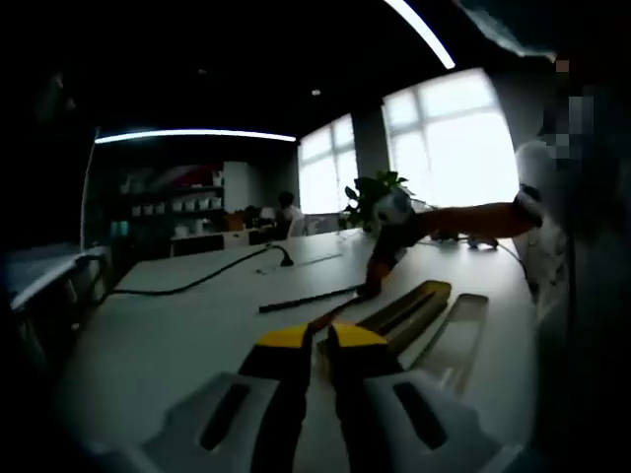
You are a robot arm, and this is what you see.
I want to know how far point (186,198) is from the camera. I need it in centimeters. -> 394.5 cm
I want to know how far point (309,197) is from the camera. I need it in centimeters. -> 430.6 cm
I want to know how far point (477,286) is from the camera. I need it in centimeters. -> 29.3 cm
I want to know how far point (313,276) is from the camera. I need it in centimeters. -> 47.6 cm
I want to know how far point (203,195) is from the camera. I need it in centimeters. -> 421.1 cm
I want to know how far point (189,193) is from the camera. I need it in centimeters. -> 399.5 cm
